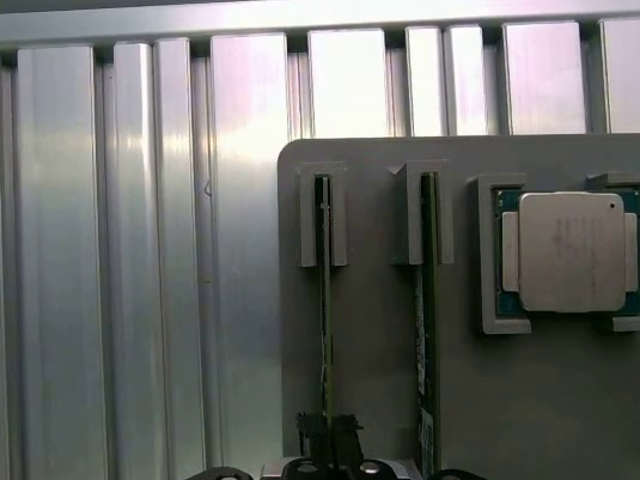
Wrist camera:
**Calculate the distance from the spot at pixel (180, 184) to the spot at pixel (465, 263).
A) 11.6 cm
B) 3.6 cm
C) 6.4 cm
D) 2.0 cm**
A

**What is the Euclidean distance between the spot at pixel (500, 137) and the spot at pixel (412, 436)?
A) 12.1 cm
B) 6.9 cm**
A

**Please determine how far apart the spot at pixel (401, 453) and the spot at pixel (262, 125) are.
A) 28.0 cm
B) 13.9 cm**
B

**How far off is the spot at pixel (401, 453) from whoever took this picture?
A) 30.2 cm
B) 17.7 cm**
B

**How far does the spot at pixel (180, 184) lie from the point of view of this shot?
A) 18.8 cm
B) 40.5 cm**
A

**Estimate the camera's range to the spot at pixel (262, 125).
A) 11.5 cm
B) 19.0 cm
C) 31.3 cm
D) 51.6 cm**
B

